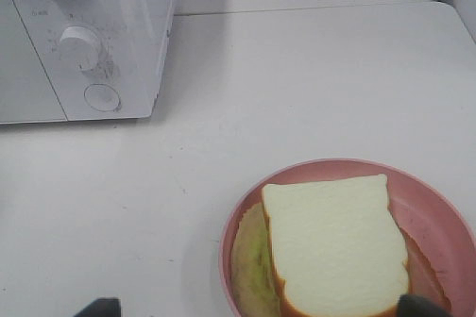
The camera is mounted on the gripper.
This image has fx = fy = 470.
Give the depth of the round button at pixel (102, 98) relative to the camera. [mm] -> 498 mm
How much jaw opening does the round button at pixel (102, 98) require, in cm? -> 3.5 cm
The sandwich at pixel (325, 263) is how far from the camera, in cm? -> 35.0 cm
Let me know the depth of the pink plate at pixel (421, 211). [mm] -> 425 mm
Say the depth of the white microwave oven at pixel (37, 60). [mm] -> 462 mm
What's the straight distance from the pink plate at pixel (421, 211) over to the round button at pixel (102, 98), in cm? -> 34.0 cm
